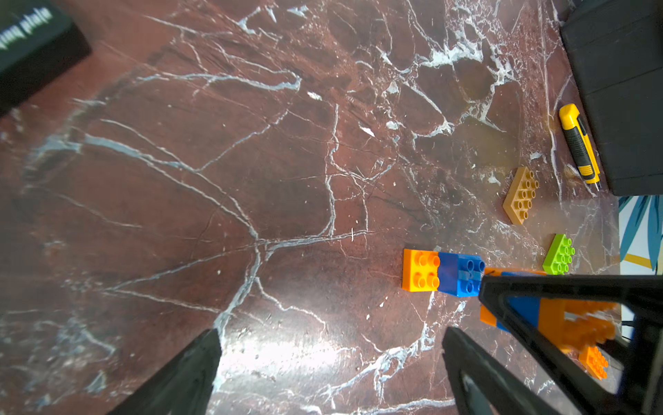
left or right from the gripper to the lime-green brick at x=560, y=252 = right
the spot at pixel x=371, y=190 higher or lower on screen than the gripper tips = higher
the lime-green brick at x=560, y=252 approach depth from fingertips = 7.7 inches
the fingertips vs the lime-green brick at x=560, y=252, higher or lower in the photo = lower
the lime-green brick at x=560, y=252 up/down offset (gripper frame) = 4.3 inches down
